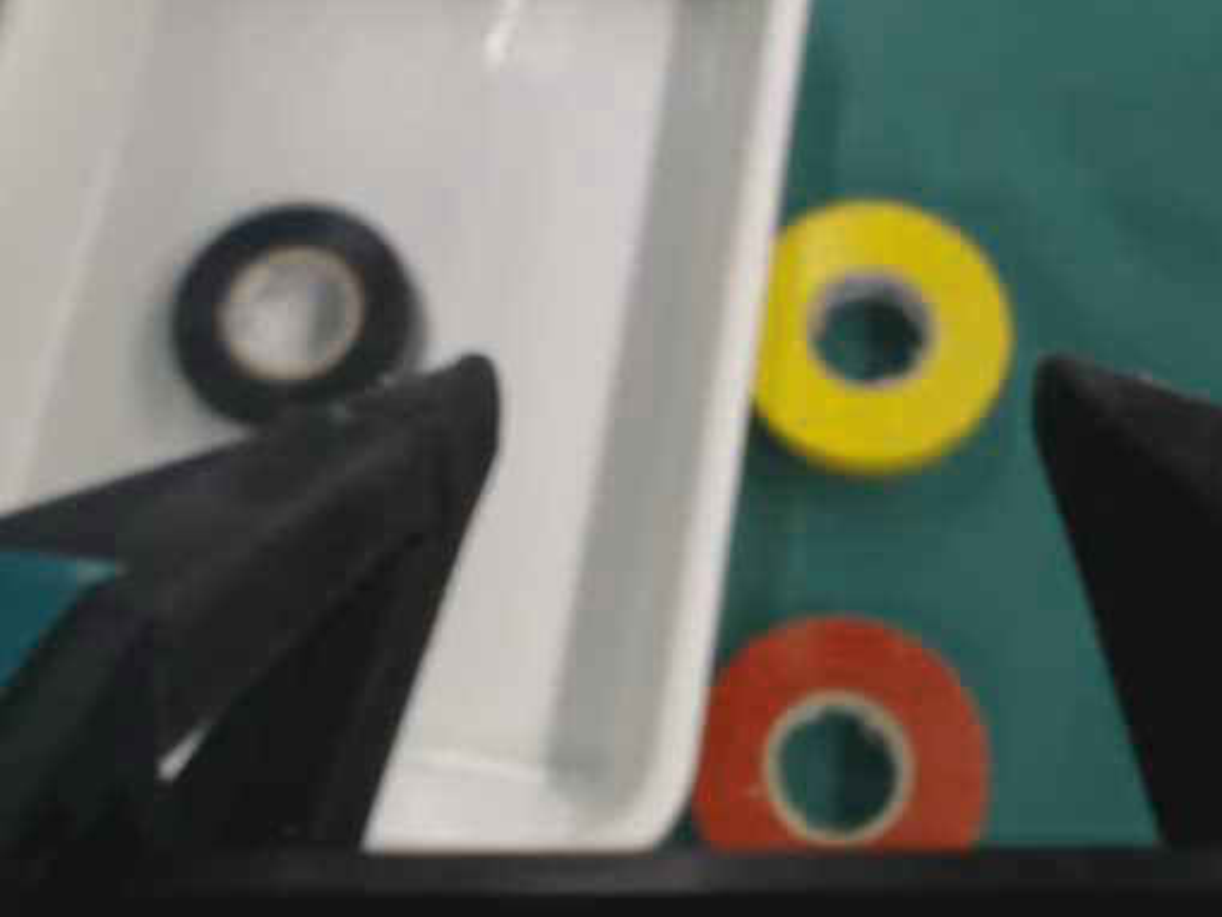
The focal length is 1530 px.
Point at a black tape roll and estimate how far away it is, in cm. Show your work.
Location: (322, 246)
Opposite edges: (176, 344), (405, 272)
Apparent span = sqrt((405 - 176)**2 + (344 - 272)**2) = 240 px
Actual span ~ 6.4 cm
Depth = focal length * actual span / apparent span = 1530 * 6.4 / 240 = 40.8 cm
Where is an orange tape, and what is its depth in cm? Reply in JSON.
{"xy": [860, 666], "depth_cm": 38.7}
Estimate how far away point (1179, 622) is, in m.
0.14
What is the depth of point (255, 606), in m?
0.10
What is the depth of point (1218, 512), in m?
0.12
